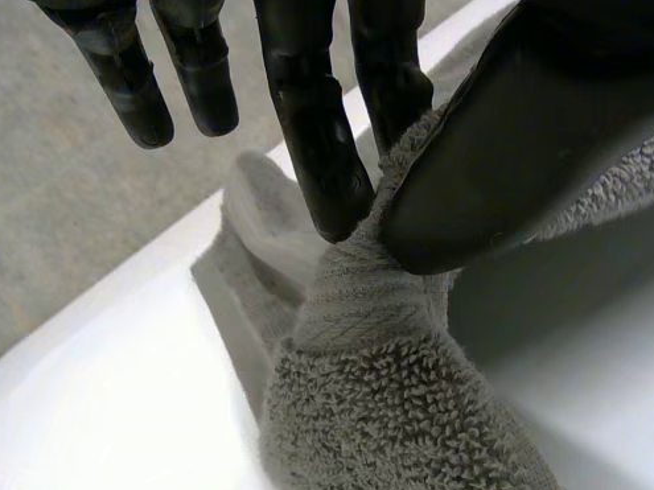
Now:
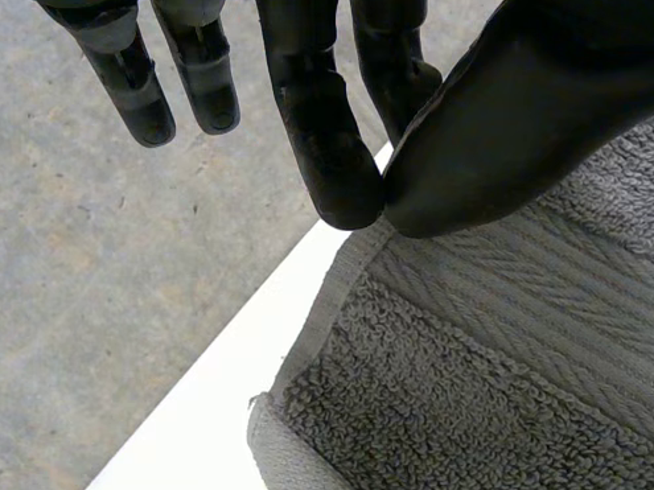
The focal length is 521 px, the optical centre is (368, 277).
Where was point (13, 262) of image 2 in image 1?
[7, 132]
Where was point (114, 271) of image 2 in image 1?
[90, 157]
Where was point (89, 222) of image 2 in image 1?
[75, 112]
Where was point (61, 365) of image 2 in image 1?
[35, 224]
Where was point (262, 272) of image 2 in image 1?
[214, 184]
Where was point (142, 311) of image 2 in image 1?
[108, 194]
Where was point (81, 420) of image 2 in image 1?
[44, 272]
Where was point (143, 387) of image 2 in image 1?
[99, 256]
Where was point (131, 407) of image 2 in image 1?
[87, 270]
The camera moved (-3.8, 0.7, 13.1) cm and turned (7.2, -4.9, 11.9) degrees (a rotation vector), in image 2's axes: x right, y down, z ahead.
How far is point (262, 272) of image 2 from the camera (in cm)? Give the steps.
In image 1: (214, 184)
Lens distortion: small
With the camera's turn undone = (214, 184) rotated by (-7.2, 4.9, -11.9) degrees = (254, 279)
Parallax in x = 254 - 262 = -8 px, too small to triangulate
Depth ≈ 53.6 cm
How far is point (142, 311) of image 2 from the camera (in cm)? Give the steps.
In image 1: (108, 194)
Lens distortion: small
With the camera's turn undone = (108, 194) rotated by (-7.2, 4.9, -11.9) degrees = (158, 310)
Parallax in x = 158 - 142 = 16 px
Pixels from centre = 158 - 368 = -210 px
Depth = (focal length × move right - pixels from centre × move ahead) / parallax = (521 × (-3.8) - (-210) × 13.1) / 16 = (-1979.8 - (-2751)) / 16 = 771.2 / 16 = 48.2 cm
